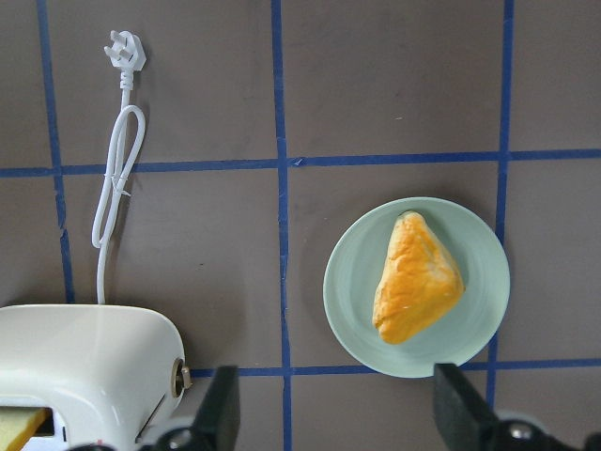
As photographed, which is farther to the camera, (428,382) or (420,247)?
(428,382)

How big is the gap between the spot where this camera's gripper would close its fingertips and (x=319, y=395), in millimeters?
380

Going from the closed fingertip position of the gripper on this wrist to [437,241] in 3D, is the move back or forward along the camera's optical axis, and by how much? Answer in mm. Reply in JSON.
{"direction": "forward", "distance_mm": 290}

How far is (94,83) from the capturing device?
18.01 inches

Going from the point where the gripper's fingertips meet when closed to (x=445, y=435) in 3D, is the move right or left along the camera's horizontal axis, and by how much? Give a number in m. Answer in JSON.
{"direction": "right", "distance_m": 0.034}

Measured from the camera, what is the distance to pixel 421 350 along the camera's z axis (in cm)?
48.9

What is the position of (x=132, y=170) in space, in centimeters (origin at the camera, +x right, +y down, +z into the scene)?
(-18.8, -5.7, 47.2)

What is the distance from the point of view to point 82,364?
36.2 centimetres

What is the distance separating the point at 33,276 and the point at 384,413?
437 millimetres

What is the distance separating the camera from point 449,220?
0.46 metres

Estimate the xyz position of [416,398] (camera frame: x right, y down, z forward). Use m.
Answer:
(0.130, 0.208, 0.512)

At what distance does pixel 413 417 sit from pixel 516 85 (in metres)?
0.39

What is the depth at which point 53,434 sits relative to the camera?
351 millimetres

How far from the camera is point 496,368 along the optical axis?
50.5cm

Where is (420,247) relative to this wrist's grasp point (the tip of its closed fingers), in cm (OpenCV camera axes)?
(10.5, -3.5, 28.0)

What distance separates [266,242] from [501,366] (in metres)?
0.31

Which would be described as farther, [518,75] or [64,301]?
[64,301]

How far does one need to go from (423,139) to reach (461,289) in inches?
6.45

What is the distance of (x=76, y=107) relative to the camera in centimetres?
46.2

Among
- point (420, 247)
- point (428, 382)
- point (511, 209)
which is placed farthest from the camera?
point (428, 382)

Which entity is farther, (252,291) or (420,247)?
(252,291)

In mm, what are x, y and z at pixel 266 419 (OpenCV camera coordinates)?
(-48, 234, 517)

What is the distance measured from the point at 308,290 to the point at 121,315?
202 millimetres

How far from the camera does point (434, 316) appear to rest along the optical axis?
0.46 metres

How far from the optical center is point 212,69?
0.46 metres

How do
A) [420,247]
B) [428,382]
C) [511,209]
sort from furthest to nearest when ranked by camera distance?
[428,382] > [511,209] > [420,247]

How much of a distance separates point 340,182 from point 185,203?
6.76 inches
